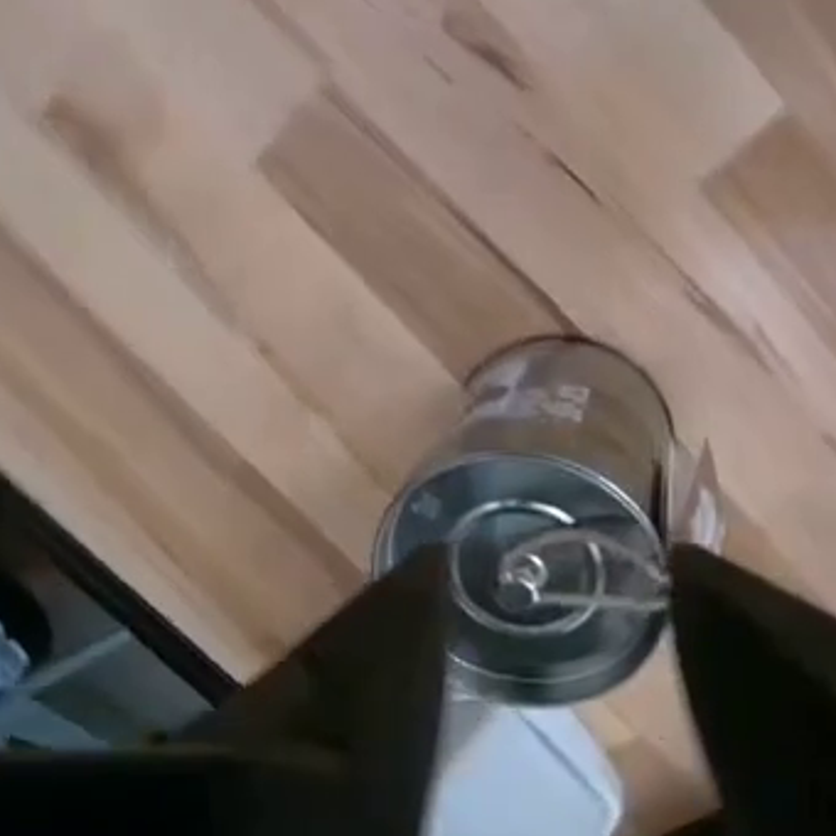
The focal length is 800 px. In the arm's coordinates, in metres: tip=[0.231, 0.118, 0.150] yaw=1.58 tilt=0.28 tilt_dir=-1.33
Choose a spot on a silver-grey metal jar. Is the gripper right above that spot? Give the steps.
Silver-grey metal jar: at (549, 461)
Going straight down, the gripper lands at: (668, 290)
Gap right in the picture: about -0.018 m
Gap up in the picture: about -0.020 m
Picture right, in the arm's axes = (cos(yaw), sin(yaw)) = (cos(1.58), sin(1.58)) = (-0.009, 1.000)
Picture up, in the arm's axes = (-sin(yaw), cos(yaw)) = (-1.000, -0.009)
Move = gap right * picture right + gap up * picture up = -0.018 * (-0.009, 1.000) + (-0.020) * (-1.000, -0.009) = (0.020, -0.018) m
New position = tip + move = (0.231, 0.118) + (0.020, -0.018) = (0.251, 0.100) m
Length of the move = sqrt(0.020^2 + (-0.018)^2) = 0.027 m
Lined up (within 0.02 m)? 0.027 >= 0.02, so no
